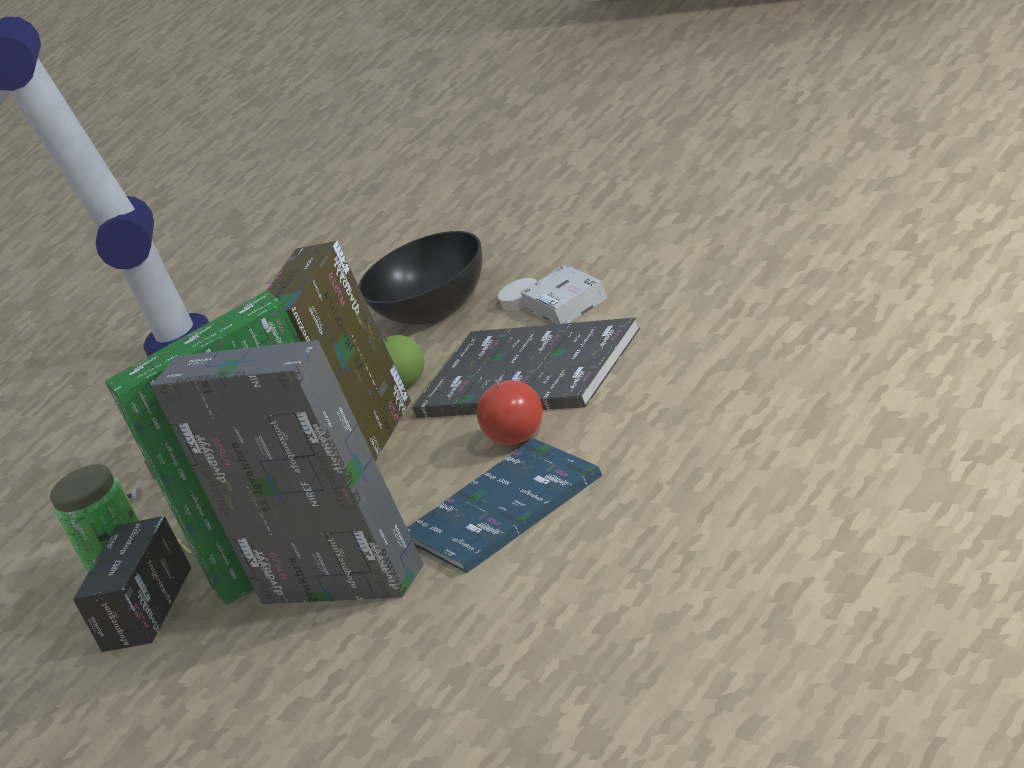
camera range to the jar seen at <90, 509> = 9.8ft
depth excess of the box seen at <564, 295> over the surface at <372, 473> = 1.4ft
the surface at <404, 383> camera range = 10.3ft
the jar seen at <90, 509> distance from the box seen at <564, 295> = 2.0ft
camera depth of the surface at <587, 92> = 12.3ft
